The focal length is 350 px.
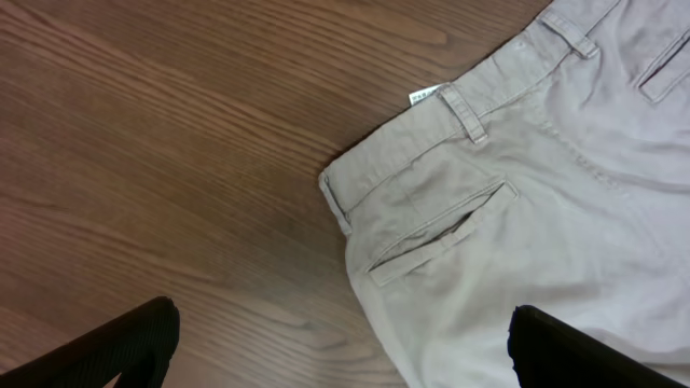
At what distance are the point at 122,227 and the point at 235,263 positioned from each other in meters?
0.115

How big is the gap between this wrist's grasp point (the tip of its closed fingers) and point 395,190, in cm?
22.2

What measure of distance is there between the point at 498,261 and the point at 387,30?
223 millimetres

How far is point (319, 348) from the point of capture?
0.327 m

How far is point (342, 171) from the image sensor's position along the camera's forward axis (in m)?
0.311

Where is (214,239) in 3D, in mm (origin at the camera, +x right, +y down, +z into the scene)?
(-123, 42, 326)

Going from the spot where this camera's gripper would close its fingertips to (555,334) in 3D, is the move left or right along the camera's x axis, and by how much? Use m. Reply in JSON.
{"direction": "right", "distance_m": 0.047}

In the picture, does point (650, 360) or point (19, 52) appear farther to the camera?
point (19, 52)

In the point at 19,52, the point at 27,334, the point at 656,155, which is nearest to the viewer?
the point at 656,155

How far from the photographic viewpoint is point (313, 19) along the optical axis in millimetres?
304

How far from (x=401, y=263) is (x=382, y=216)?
0.046 meters

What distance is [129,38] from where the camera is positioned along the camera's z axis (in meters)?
0.317

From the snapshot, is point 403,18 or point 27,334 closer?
point 403,18

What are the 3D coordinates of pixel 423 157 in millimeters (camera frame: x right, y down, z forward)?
(67, -32, 305)

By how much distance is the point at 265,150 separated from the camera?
0.316 metres

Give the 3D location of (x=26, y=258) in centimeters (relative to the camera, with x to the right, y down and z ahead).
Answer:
(-31.5, 6.2, 34.2)

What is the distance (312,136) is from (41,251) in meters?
0.291

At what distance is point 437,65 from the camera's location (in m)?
0.299

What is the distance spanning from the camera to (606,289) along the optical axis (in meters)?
0.302

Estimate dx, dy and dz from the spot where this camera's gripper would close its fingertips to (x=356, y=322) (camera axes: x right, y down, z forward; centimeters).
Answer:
(1.0, 8.4, 22.7)

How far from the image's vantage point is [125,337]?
7.3 centimetres

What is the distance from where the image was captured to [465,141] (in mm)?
302

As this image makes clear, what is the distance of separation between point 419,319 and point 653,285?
0.664 ft

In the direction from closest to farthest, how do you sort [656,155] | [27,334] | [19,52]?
1. [656,155]
2. [19,52]
3. [27,334]

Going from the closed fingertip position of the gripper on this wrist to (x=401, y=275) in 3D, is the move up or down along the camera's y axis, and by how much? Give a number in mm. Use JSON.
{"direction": "down", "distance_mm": 39}

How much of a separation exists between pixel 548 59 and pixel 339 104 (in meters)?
0.179
